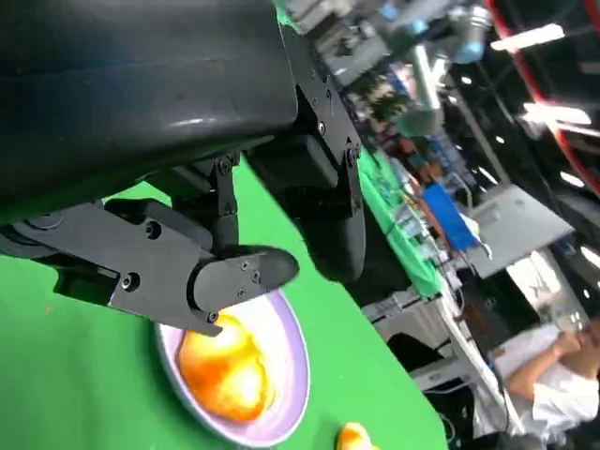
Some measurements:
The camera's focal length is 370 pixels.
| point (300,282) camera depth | 56.4 centimetres |
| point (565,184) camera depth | 513.4 centimetres |
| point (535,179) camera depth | 526.7 centimetres |
